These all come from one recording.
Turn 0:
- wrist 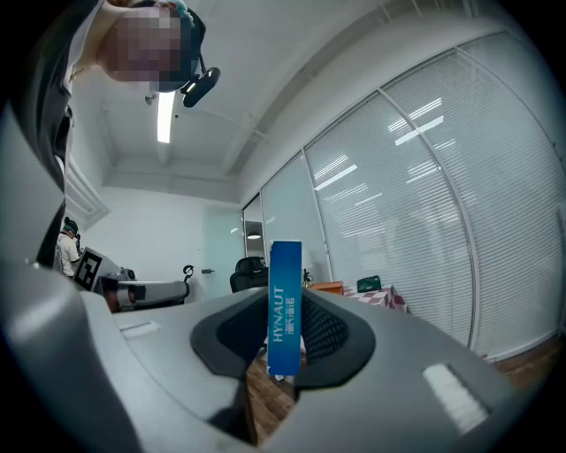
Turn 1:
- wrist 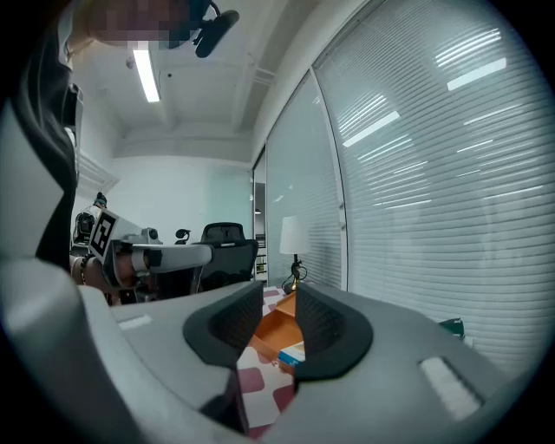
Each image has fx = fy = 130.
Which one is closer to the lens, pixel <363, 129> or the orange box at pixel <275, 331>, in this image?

The orange box at pixel <275, 331>

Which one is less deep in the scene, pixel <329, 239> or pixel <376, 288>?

Pixel <376, 288>

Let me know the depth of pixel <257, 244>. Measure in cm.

103 centimeters

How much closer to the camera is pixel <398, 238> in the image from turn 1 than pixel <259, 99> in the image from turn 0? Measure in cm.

133 centimeters

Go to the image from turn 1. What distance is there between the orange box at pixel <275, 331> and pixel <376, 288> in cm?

40 centimeters

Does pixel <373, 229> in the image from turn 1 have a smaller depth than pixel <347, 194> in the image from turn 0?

Yes

